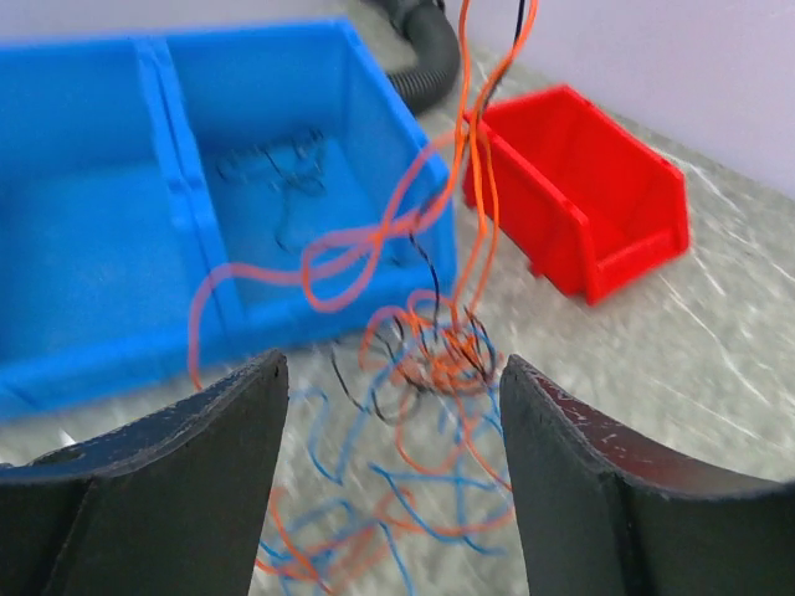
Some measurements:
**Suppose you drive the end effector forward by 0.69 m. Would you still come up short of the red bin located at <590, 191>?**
No.

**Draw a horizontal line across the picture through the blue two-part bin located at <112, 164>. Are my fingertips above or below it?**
The fingertips appear below the blue two-part bin located at <112, 164> in the picture.

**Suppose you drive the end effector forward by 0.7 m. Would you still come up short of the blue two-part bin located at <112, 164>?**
No.

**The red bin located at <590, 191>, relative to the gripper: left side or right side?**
Right, that's it.

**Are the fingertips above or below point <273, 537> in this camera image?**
In the camera image, the fingertips are above point <273, 537>.

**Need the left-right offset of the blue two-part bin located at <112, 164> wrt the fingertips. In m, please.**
About 0.249 m left.

